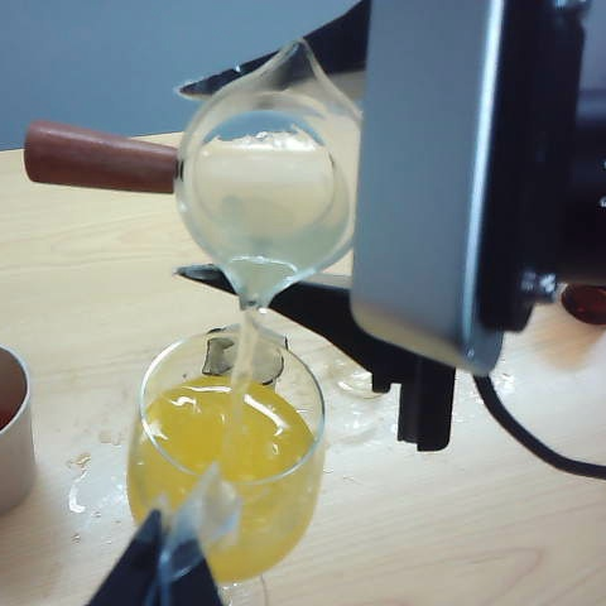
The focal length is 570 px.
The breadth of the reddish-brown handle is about 1.6 centimeters.
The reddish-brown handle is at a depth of 17.3 centimeters.
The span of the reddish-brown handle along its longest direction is 4.5 centimeters.
